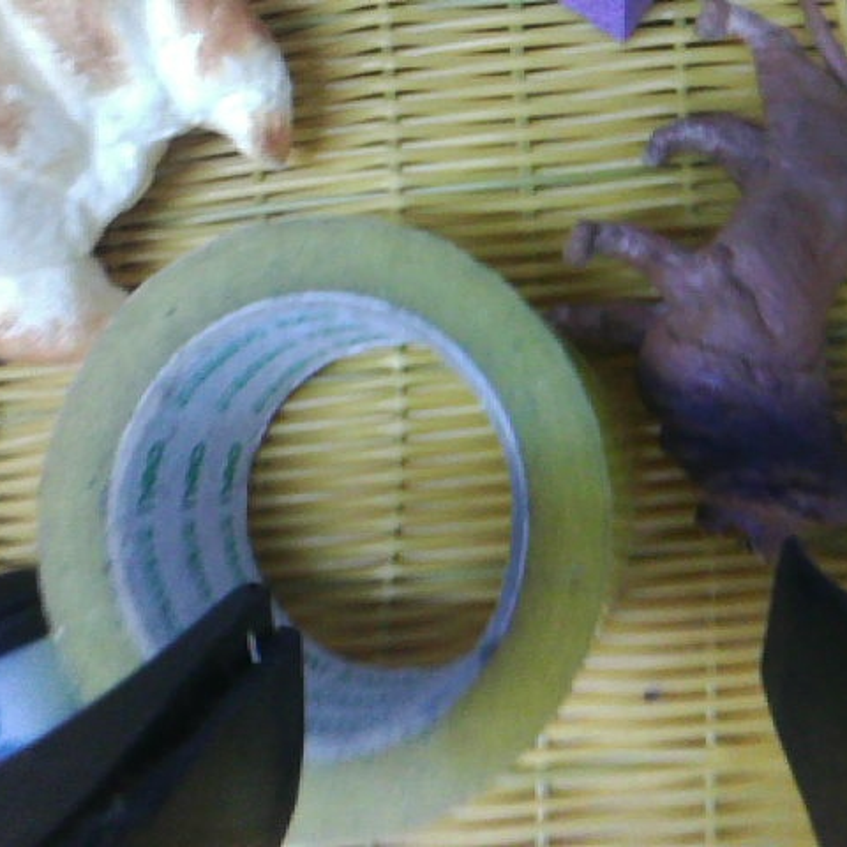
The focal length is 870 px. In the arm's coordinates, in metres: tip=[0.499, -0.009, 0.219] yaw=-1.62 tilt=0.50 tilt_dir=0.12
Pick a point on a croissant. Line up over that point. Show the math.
Croissant: pixel (74, 92)
Spot straight below the gripper: (548, 614)
Error right in the picture ≈ -0.094 m
Error up in the picture ≈ 0.104 m
Picture right, in the arm's axes = (cos(yaw), sin(yaw)) = (cos(-1.62), sin(-1.62)) = (-0.049, -0.999)
Picture up, in the arm's axes = (-sin(yaw), cos(yaw)) = (0.999, -0.049)
Move = error right * picture right + error up * picture up = -0.094 * (-0.049, -0.999) + 0.104 * (0.999, -0.049) = (0.109, 0.089) m
New position = tip + move = (0.499, -0.009) + (0.109, 0.089) = (0.608, 0.080) m
Distance to move = sqrt(0.109^2 + 0.089^2) = 0.141 m
Lined up to begin with (within 0.02 m)? 0.141 >= 0.02, so no
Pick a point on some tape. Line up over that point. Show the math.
Tape: pixel (180, 389)
Spot straight below the gripper: (548, 614)
Error right in the picture ≈ -0.071 m
Error up in the picture ≈ 0.043 m
Picture right, in the arm's axes = (cos(yaw), sin(yaw)) = (cos(-1.62), sin(-1.62)) = (-0.049, -0.999)
Picture up, in the arm's axes = (-sin(yaw), cos(yaw)) = (0.999, -0.049)
Move = error right * picture right + error up * picture up = -0.071 * (-0.049, -0.999) + 0.043 * (0.999, -0.049) = (0.046, 0.069) m
New position = tip + move = (0.499, -0.009) + (0.046, 0.069) = (0.545, 0.060) m
Distance to move = sqrt(0.046^2 + 0.069^2) = 0.083 m
Lined up to begin with (within 0.02 m)? 0.083 >= 0.02, so no
